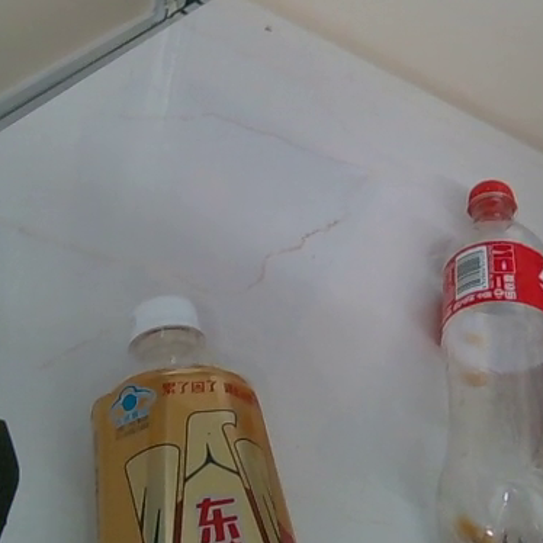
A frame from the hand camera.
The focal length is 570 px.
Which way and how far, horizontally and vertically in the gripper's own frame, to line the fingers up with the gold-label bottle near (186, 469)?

Left 3.4 centimeters / down 7.6 centimeters.

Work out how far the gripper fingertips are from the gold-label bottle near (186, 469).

About 10.4 centimeters.

